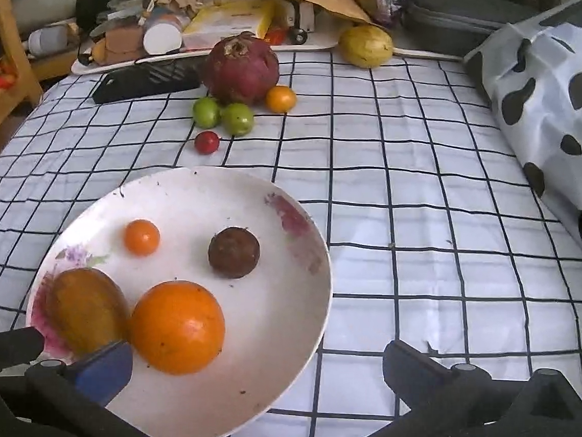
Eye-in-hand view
With respect to the pomegranate, does the brown mango at pixel (x=88, y=309) appear down or up in the frame?
Answer: down
In the image, does the dark round fruit at pixel (x=234, y=253) appear up or down from the yellow mango at pixel (x=366, y=45)?
Answer: down
Quick one: is the brown mango at pixel (x=88, y=309) closer to the lens than the yellow mango at pixel (x=366, y=45), or farther?
Answer: closer
Which side of the image would the yellow mango at pixel (x=366, y=45) move toward on its way to the small orange fruit at pixel (x=142, y=237), the left or the right?
Answer: left
In the photo, is the red berry further right or further left than the yellow mango at pixel (x=366, y=45)?
Answer: left
Toward the pomegranate: must the yellow mango at pixel (x=366, y=45) shift left or right in the frame?
Answer: left
When the dark round fruit at pixel (x=234, y=253) is the comparison point, does the yellow mango at pixel (x=366, y=45) sit farther from the camera or closer to it?
Answer: farther
